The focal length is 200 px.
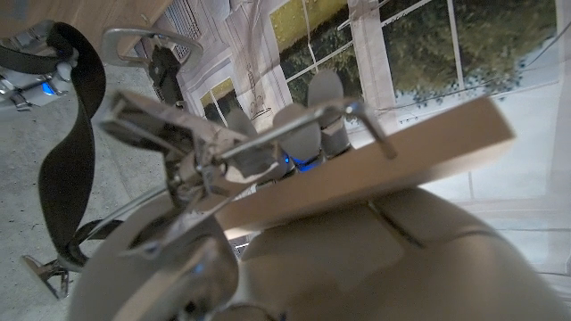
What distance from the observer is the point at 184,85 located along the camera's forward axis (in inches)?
25.79

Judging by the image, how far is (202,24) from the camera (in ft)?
1.718

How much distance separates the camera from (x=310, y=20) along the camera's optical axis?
36.2 centimetres

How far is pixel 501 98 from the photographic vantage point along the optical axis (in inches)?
9.43

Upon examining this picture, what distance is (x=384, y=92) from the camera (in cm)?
30.4

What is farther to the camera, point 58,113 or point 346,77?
point 58,113

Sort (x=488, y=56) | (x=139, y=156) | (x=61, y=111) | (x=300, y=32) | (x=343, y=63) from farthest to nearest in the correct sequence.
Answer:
(x=139, y=156), (x=61, y=111), (x=300, y=32), (x=343, y=63), (x=488, y=56)

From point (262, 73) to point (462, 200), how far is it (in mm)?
438

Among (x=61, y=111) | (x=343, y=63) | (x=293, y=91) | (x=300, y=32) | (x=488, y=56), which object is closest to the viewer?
(x=488, y=56)

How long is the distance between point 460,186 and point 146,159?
3.108 feet

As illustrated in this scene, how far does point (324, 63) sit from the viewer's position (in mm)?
359

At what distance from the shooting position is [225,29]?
498mm

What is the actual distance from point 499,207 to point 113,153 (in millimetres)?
1015

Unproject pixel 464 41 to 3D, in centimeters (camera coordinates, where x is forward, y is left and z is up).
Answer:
(23.9, -22.0, 13.7)

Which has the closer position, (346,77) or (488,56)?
(488,56)

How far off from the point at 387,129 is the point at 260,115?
29.5 cm

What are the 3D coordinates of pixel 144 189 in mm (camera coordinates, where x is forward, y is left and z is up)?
(770, 531, -85)

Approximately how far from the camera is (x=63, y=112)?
2.013 feet

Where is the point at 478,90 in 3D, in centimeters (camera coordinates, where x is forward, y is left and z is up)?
(24.5, -24.4, 8.5)

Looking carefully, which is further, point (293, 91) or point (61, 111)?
point (61, 111)

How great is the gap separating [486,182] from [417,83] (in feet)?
0.585

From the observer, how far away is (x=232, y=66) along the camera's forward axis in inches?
20.88

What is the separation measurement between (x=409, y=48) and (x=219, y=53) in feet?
1.462
